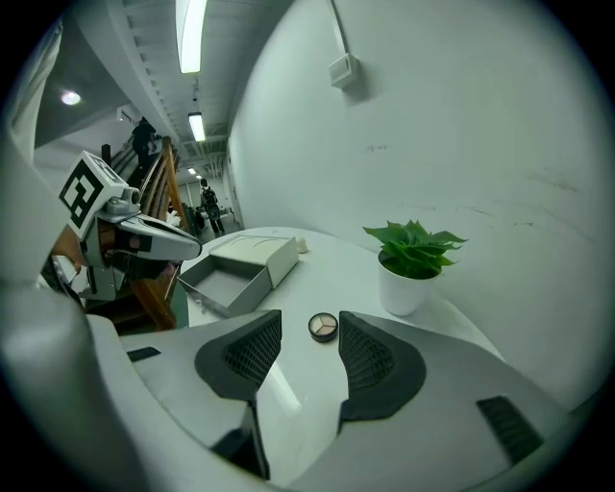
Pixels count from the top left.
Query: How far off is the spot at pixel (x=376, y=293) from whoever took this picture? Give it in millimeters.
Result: About 285mm from the camera.
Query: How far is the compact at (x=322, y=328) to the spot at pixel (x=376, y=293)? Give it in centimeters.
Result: Roughly 14.5cm.
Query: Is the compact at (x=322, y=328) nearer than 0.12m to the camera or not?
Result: No
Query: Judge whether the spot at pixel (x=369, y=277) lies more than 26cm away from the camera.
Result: Yes
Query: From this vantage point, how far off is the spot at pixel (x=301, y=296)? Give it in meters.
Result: Maybe 0.308m.
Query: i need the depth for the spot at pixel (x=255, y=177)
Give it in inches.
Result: The spot at pixel (x=255, y=177) sits about 54.7in away.
